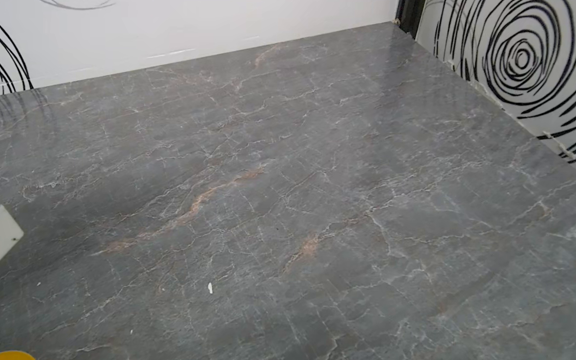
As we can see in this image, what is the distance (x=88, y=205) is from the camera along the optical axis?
301 millimetres

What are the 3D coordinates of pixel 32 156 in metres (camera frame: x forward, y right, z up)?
(0.355, -0.299, 0.026)

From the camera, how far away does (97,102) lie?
0.434m

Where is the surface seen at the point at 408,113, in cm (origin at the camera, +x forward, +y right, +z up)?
(39.8, 13.3, 6.8)

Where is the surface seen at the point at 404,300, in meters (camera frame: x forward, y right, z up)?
(0.236, 0.081, -0.081)

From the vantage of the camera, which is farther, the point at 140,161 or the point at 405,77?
the point at 405,77

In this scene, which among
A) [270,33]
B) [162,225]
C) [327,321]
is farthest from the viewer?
[270,33]

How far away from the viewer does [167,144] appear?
1.204 ft

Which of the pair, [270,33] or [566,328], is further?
[270,33]

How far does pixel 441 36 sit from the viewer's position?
561mm

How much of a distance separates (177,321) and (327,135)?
9.34 inches

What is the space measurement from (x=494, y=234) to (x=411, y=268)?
7.6 cm

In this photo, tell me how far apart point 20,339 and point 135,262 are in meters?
0.093

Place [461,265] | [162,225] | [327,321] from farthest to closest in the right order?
[162,225]
[461,265]
[327,321]

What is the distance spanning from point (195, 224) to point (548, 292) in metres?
0.269

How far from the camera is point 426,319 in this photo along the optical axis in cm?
22.6

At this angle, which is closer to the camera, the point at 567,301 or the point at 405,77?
the point at 567,301

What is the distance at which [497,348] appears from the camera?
0.702ft

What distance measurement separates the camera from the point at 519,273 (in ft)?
0.828

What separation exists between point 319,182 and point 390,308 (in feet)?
0.420

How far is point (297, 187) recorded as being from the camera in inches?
12.45

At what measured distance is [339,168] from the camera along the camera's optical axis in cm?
33.5

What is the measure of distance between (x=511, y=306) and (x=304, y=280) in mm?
140
